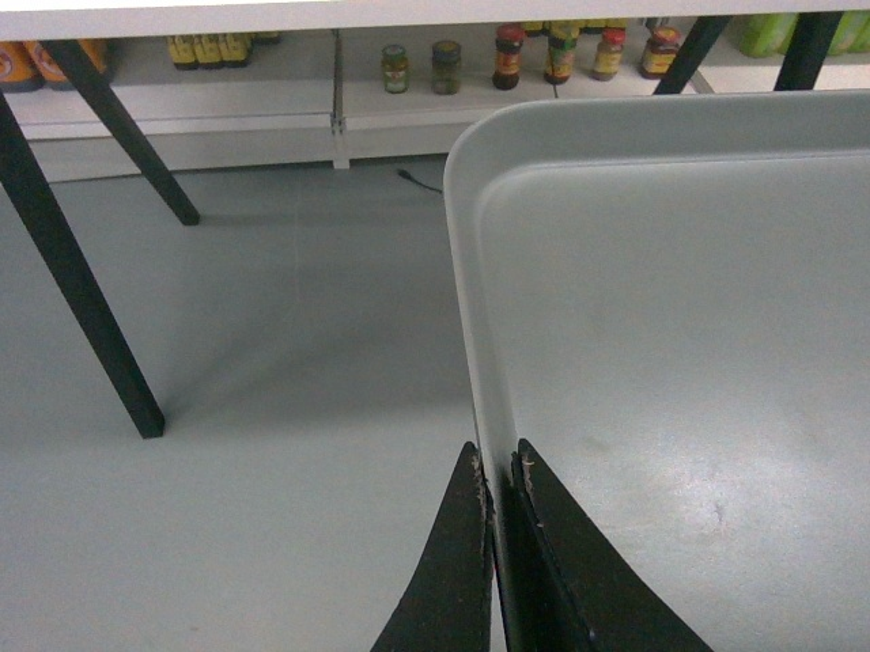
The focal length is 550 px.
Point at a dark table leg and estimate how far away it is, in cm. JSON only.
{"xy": [813, 30], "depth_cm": 74.4}
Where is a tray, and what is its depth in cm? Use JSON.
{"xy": [662, 251], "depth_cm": 13.8}
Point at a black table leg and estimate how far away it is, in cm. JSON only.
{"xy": [25, 184], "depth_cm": 65.9}
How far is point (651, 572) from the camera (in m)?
0.096
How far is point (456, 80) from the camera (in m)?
1.318
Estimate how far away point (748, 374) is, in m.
0.117
